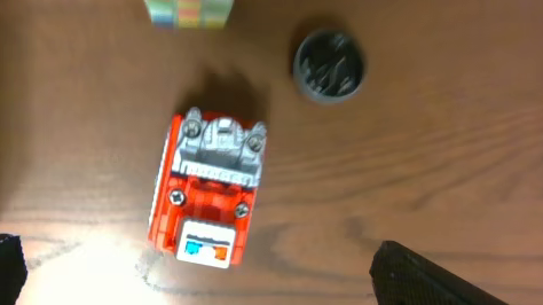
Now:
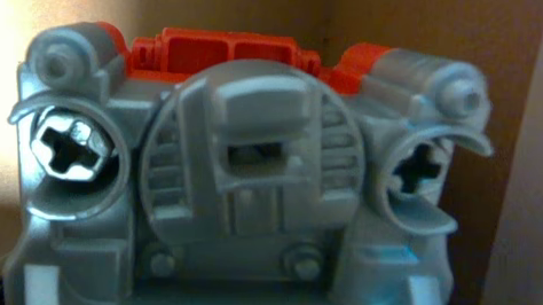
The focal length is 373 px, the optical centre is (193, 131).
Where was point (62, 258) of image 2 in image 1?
moved
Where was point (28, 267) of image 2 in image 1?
on the gripper
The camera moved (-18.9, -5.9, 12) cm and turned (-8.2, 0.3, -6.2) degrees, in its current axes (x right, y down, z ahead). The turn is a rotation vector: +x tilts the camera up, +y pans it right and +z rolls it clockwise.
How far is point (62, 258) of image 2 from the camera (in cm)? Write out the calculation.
Same point in image 1: it moved, so can't triangulate
Depth ≈ 6.1 cm
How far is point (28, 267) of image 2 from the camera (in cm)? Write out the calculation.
Same point in image 1: it moves with the camera, so can't triangulate
Depth ≈ 6.1 cm
